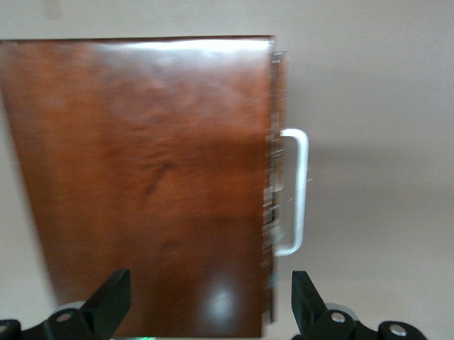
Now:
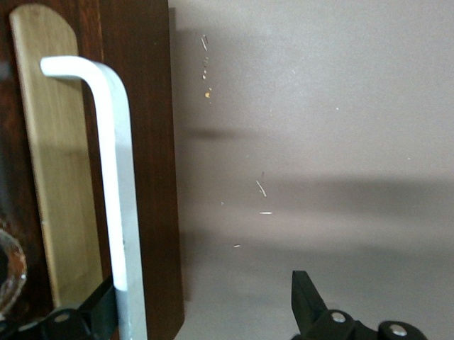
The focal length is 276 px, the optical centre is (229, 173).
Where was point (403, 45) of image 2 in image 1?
[377, 98]
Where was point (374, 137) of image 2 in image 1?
[362, 139]
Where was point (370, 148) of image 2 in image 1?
[360, 144]
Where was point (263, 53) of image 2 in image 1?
[312, 97]
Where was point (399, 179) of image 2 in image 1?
[372, 158]
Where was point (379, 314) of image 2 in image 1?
[360, 222]
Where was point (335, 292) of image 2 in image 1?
[340, 215]
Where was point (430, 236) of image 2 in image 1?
[383, 183]
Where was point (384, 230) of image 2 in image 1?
[364, 182]
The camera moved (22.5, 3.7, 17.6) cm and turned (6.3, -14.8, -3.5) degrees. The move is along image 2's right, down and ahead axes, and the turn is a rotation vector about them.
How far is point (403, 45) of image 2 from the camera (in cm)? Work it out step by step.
Match in image 1: (377, 98)
Lens distortion: small
With the camera's turn undone = (377, 98) rotated by (-6.3, 14.8, 3.5) degrees = (485, 131)
Parallax in y = 131 - 45 = 86 px
Pixels from centre = 131 - 173 = -42 px
Depth = (focal length * move down - pixels from centre * move ahead) / parallax = (276 * 3.7 - (-42) * 17.6) / 86 = (1021.2 - (-739.2)) / 86 = 1760.4 / 86 = 20.5 cm
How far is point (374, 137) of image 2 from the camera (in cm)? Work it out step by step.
Match in image 1: (362, 139)
Lens distortion: small
With the camera's turn undone = (362, 139) rotated by (-6.3, 14.8, 3.5) degrees = (465, 178)
Parallax in x = 465 - 374 = 91 px
Pixels from centre = 465 - 229 = 236 px
Depth = (focal length * move right - pixels from centre * move ahead) / parallax = (276 * 22.5 - 236 * 17.6) / 91 = (6210 - 4153.6) / 91 = 2056.4 / 91 = 22.6 cm
